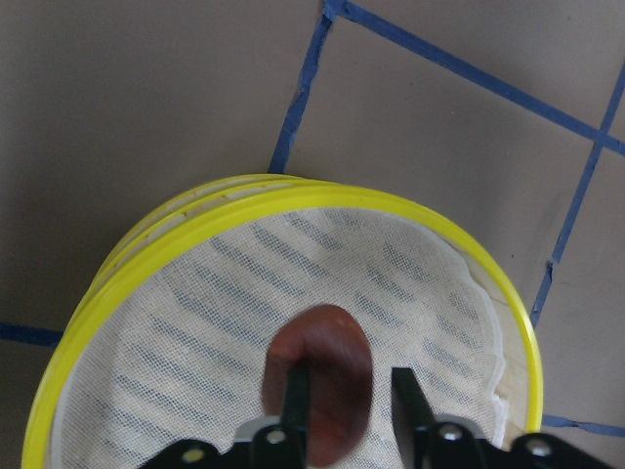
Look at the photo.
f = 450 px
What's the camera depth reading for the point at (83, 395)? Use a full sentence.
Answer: The image puts the point at (83, 395) at a depth of 0.178 meters.
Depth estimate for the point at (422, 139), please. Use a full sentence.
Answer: In camera coordinates, the point at (422, 139) has a depth of 0.313 meters.
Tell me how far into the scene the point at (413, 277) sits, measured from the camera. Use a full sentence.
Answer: The distance between the lens and the point at (413, 277) is 0.224 meters.
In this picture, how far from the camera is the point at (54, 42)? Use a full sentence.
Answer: The point at (54, 42) sits 0.236 meters from the camera.
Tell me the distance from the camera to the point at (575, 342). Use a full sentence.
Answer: The point at (575, 342) is at a depth of 0.392 meters.
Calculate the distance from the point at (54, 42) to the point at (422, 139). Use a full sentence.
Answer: The point at (54, 42) and the point at (422, 139) sit about 0.227 meters from each other.
